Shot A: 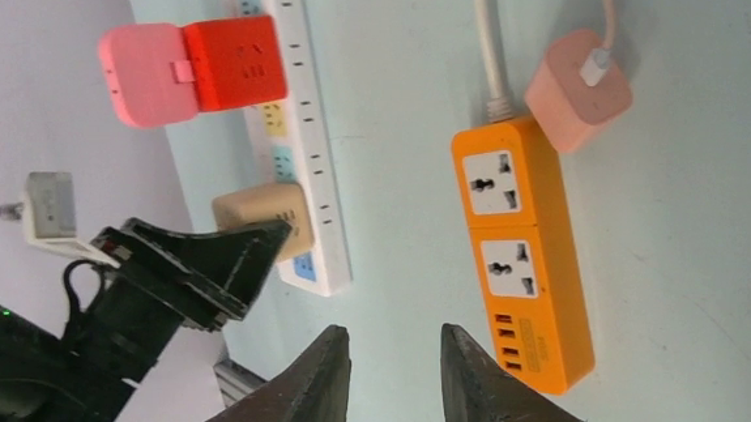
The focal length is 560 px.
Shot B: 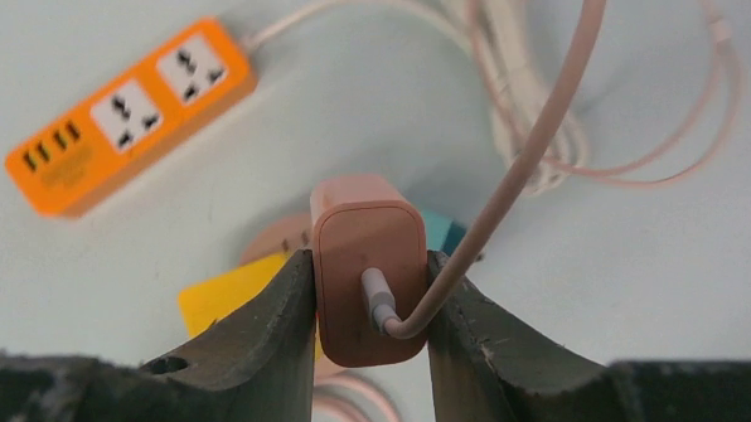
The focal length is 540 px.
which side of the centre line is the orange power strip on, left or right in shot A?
right
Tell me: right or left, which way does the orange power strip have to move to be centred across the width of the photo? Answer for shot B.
right
